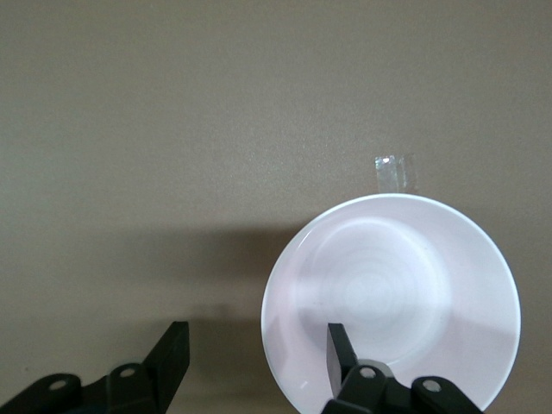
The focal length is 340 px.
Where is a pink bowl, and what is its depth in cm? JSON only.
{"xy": [393, 297], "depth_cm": 19.5}
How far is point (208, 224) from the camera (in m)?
0.198
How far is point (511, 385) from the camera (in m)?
0.199
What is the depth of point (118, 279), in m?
0.202
